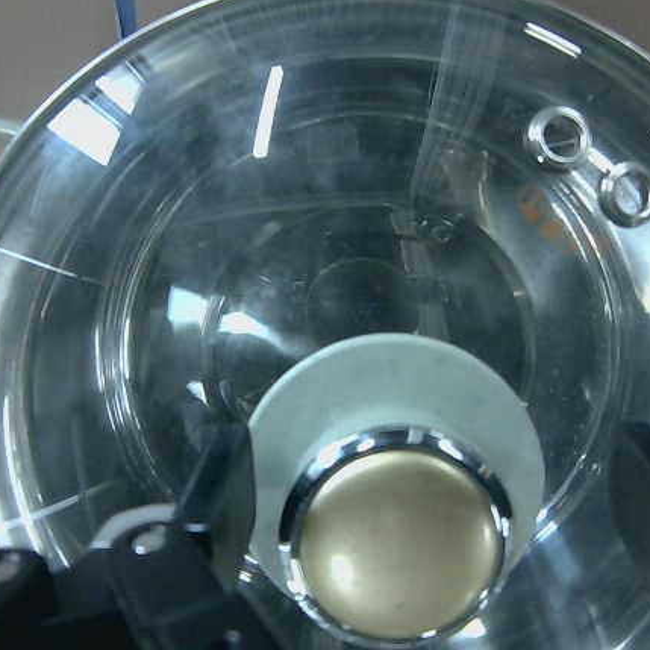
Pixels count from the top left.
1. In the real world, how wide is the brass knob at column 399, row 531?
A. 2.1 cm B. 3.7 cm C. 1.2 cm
B
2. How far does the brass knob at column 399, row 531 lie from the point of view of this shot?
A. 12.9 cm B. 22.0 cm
A
